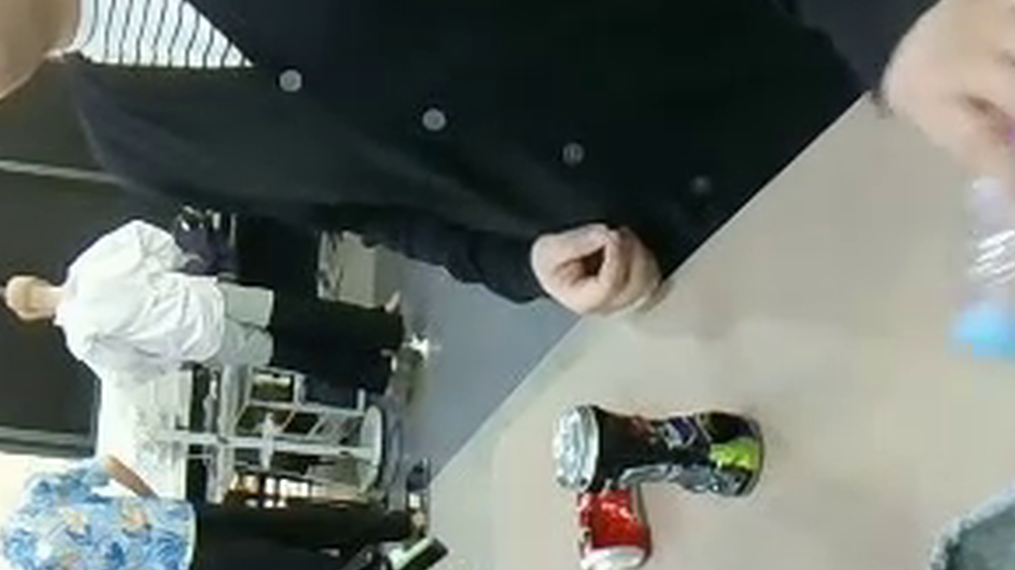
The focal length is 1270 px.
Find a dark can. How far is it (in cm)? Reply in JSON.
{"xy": [701, 452], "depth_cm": 81.7}
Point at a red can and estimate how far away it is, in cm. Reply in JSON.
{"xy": [614, 529], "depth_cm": 96.5}
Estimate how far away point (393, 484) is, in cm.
471.1
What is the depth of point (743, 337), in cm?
86.7
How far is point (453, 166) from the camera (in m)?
0.896
